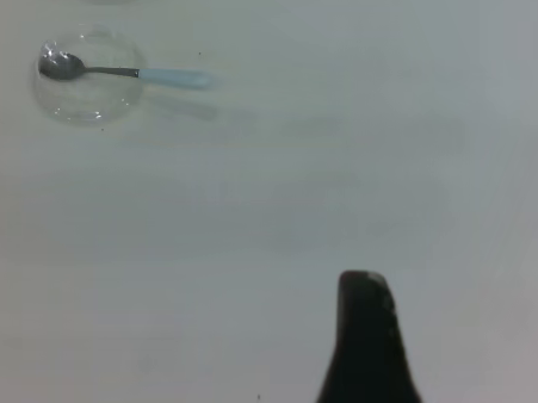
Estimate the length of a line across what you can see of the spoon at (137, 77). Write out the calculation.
Real span ≈ 13.0 cm
Edges: (40, 63), (206, 87)
Apparent span = sqrt((206 - 40)^2 + (87 - 63)^2) = 168 px
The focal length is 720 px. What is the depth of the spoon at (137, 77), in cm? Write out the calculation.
Depth = focal length * real span / apparent span = 720 * 13.0 / 168 = 55.7 cm
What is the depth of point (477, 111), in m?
0.56
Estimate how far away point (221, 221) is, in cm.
50.5
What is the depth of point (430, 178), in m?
0.53
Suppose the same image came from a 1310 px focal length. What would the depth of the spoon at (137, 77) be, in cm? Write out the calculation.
Depth = focal length * real span / apparent span = 1310 * 13.0 / 168 = 101.4 cm
